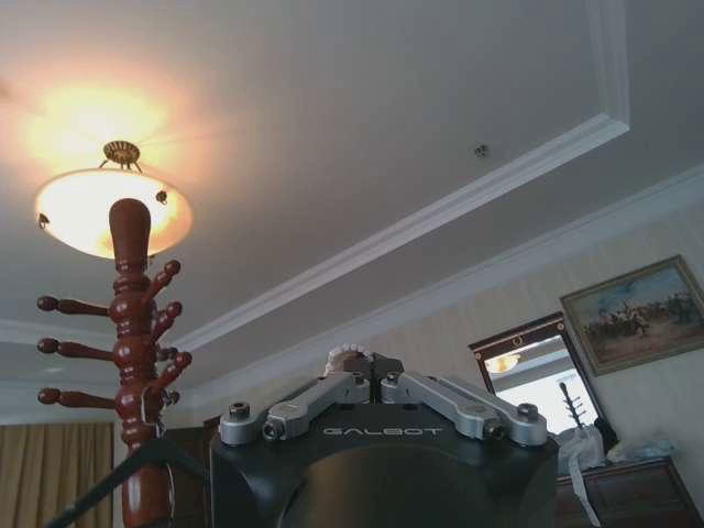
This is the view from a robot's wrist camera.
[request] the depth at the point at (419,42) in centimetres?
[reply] 175 cm
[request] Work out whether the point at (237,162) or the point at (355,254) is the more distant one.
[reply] The point at (355,254)
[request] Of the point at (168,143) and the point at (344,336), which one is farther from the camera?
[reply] The point at (344,336)
